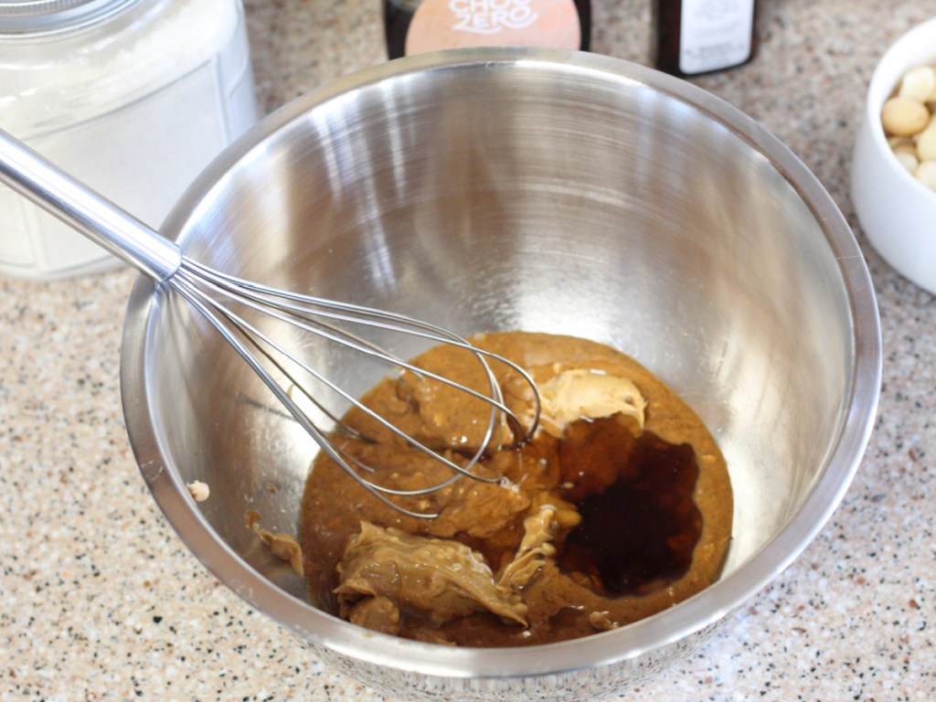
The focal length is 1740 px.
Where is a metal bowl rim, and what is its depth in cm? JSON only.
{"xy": [570, 650], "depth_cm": 47.5}
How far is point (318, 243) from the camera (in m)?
0.622
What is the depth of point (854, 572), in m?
0.588
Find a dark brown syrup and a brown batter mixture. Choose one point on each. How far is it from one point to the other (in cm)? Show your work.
Dark brown syrup: pixel (628, 507), depth: about 60.1 cm
Brown batter mixture: pixel (533, 527), depth: about 59.2 cm
Difference in the image plane: about 3.4 cm
Depth difference = 60.1 - 59.2 = 0.9 cm
Total distance = sqrt(difference in the image plane^2 + depth difference^2) = sqrt(3.4^2 + 0.9^2) = 3.5 cm
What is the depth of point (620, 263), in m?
0.644
